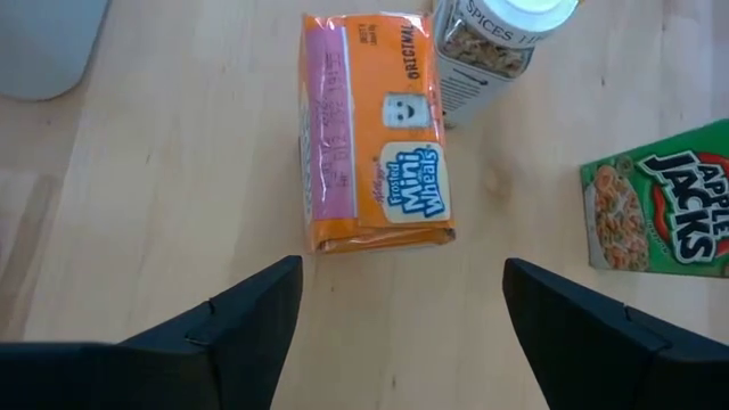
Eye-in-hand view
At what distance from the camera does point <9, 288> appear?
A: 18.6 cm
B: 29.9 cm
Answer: A: 18.6 cm
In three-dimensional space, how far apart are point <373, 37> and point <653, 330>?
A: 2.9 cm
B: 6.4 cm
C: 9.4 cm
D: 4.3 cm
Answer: C: 9.4 cm
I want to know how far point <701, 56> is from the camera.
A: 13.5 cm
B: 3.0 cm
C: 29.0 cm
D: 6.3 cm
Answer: C: 29.0 cm
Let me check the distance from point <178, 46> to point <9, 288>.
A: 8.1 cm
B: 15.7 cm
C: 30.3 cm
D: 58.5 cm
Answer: B: 15.7 cm
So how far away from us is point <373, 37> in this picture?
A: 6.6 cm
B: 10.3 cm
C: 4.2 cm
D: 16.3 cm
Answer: B: 10.3 cm
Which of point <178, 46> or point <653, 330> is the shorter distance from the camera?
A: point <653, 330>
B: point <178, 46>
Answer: A: point <653, 330>
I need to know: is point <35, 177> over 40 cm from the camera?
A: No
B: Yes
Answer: A: No
